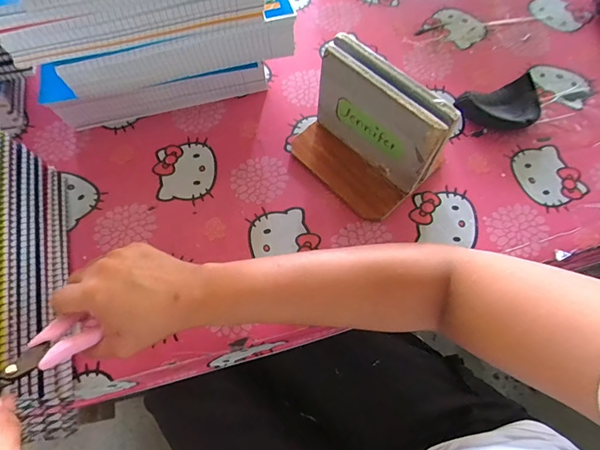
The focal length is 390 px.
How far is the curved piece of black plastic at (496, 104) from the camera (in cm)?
47.5
